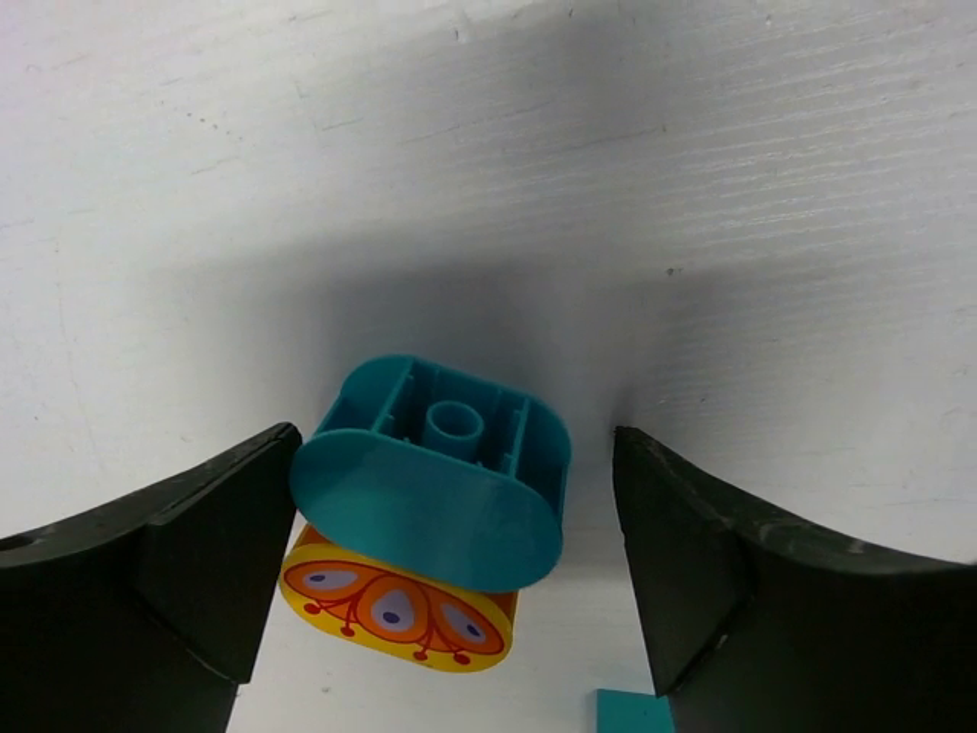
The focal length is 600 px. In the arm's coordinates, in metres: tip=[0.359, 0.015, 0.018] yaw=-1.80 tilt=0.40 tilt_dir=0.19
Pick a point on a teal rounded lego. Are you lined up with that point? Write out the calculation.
Teal rounded lego: pixel (435, 474)
Going straight down, the gripper lands at: (455, 439)
Error right in the picture ~ 0.001 m
Error up in the picture ~ 0.007 m (measured in the arm's xy plane; from this camera angle, the point appears below the landing spot)
Picture right, in the arm's axes = (cos(yaw), sin(yaw)) = (cos(-1.80), sin(-1.80)) = (-0.227, -0.974)
Picture up, in the arm's axes = (-sin(yaw), cos(yaw)) = (0.974, -0.227)
Move = error right * picture right + error up * picture up = 0.001 * (-0.227, -0.974) + 0.007 * (0.974, -0.227) = (0.007, -0.003) m
Goal = tip + move = (0.359, 0.015) + (0.007, -0.003) = (0.366, 0.012) m
Distance to move = sqrt(0.007**2 + (-0.003)**2) = 0.008 m
Lined up (within 0.02 m)? 0.008 < 0.02, so yes
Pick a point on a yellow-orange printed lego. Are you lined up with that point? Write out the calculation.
Yellow-orange printed lego: pixel (397, 611)
Going straight down, the gripper lands at: (455, 439)
Error right in the picture ~ -0.011 m
Error up in the picture ~ -0.040 m
Picture right, in the arm's axes = (cos(yaw), sin(yaw)) = (cos(-1.80), sin(-1.80)) = (-0.227, -0.974)
Picture up, in the arm's axes = (-sin(yaw), cos(yaw)) = (0.974, -0.227)
Move = error right * picture right + error up * picture up = -0.011 * (-0.227, -0.974) + (-0.040) * (0.974, -0.227) = (-0.036, 0.020) m
Goal = tip + move = (0.359, 0.015) + (-0.036, 0.020) = (0.323, 0.035) m
Distance to move = sqrt((-0.036)**2 + 0.020**2) = 0.041 m
Lined up (within 0.02 m)? 0.041 >= 0.02, so no
